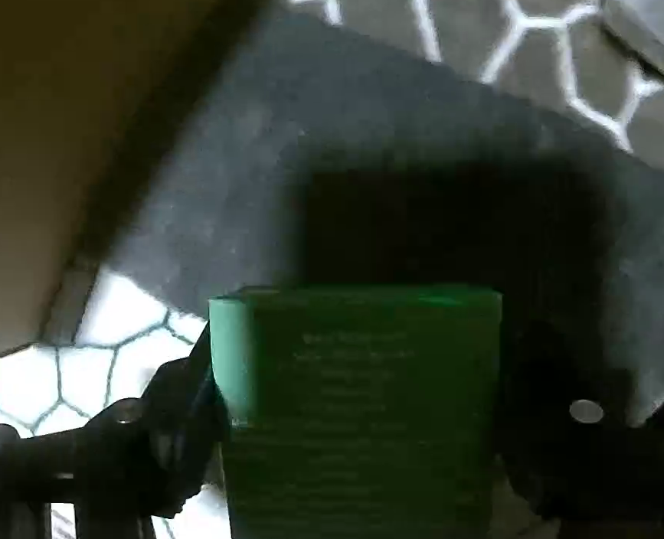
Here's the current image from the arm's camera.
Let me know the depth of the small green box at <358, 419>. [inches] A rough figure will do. Depth: 4 in.
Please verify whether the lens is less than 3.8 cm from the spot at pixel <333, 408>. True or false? false
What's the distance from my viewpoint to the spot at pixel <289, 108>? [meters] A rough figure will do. I'd estimate 0.14 m.
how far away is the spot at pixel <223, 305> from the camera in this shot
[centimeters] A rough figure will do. 9 cm from the camera.
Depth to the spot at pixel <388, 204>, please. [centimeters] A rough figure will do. About 14 cm.
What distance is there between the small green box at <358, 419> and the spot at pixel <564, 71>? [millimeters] I'd say 134 mm.
